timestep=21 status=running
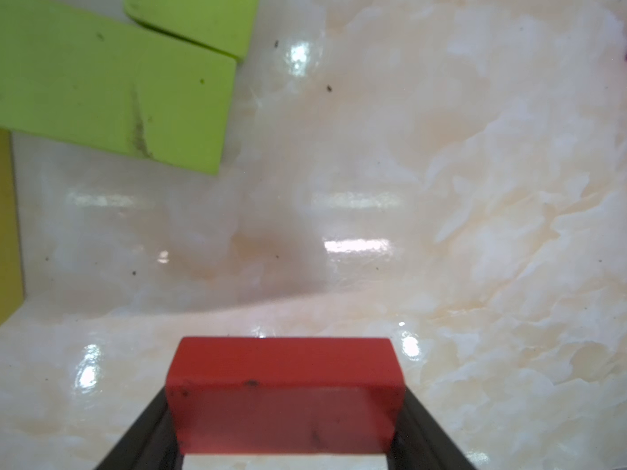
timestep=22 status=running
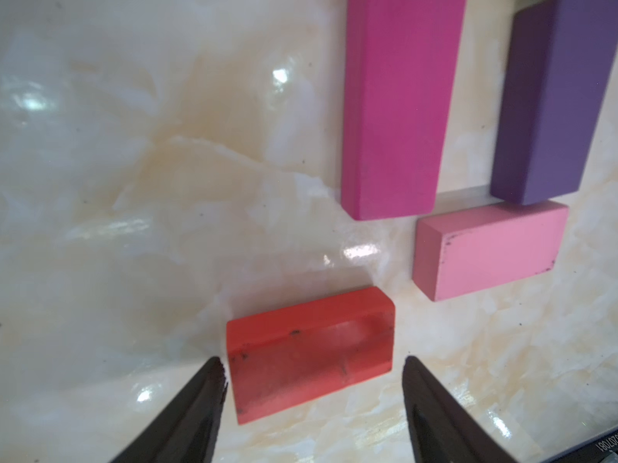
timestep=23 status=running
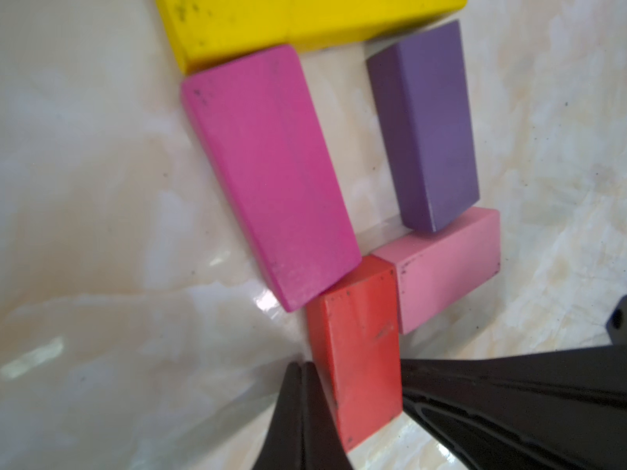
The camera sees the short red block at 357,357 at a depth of 0.087 meters.
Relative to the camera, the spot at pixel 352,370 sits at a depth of 0.087 meters.
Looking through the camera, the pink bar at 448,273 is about 0.105 meters away.
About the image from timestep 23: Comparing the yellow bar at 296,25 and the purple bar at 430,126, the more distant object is the purple bar.
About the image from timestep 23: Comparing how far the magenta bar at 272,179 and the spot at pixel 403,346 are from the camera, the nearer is the magenta bar at 272,179.
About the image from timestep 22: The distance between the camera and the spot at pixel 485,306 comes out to 0.132 meters.
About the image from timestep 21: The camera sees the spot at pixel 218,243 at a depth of 0.106 meters.
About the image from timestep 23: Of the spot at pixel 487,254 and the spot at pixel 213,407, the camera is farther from the spot at pixel 487,254.
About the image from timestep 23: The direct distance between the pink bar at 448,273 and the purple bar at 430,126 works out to 0.052 meters.
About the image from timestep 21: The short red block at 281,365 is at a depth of 0.079 meters.
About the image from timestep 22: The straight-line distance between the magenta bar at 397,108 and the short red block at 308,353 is 0.078 meters.
